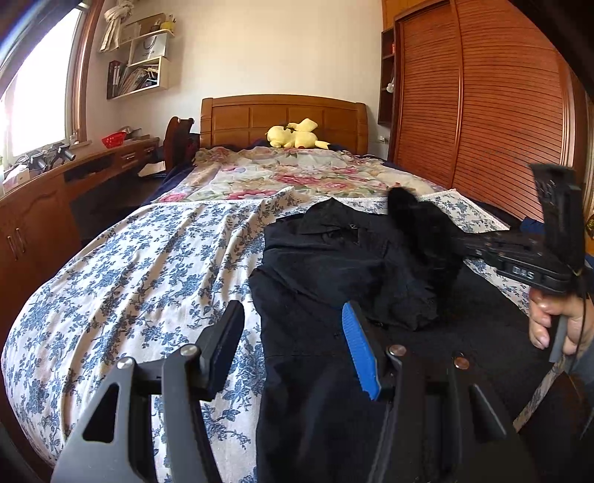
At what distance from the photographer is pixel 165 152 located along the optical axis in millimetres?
1048

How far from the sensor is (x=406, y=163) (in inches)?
60.31

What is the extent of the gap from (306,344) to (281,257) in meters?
0.190

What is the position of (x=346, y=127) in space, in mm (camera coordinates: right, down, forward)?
(465, -1074, 1824)

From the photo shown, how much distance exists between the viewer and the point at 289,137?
161.5cm

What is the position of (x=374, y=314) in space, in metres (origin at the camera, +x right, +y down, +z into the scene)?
(0.119, 0.101, 0.316)

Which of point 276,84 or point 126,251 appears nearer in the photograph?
point 126,251

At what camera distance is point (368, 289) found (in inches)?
13.90

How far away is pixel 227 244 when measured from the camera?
1.614ft

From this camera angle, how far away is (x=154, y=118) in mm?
1559

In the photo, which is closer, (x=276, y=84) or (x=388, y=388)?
(x=388, y=388)

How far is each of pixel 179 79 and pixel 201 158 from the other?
97.2cm

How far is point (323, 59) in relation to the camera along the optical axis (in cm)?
154.0

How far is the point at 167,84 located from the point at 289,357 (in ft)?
7.337

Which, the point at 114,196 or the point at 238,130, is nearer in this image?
the point at 114,196

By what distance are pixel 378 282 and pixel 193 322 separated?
30.6 centimetres

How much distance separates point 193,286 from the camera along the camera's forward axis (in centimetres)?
36.9

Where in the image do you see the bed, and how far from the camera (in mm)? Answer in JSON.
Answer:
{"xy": [141, 267], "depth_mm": 401}
